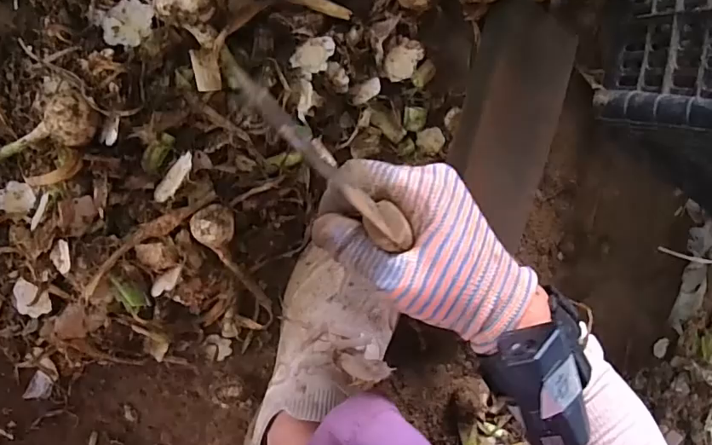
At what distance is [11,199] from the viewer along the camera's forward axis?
0.34 m

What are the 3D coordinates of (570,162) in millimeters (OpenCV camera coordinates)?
(205, -61, 467)

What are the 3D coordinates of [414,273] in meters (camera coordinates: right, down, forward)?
(0.028, 0.024, 0.250)

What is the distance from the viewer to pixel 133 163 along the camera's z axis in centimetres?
34.6

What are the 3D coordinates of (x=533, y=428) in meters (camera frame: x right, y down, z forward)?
(0.090, 0.094, 0.229)

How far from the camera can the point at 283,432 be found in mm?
362

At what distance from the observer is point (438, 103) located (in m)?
0.41

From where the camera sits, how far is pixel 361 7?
385 mm

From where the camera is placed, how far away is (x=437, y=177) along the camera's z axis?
260 mm

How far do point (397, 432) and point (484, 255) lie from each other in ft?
0.33

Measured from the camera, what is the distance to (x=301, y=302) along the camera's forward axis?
15.17 inches

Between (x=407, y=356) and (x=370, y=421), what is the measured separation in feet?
0.68

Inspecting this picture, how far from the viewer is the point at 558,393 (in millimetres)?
218

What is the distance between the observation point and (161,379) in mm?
405

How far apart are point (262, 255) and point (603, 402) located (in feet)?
0.89

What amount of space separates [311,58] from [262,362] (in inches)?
9.91
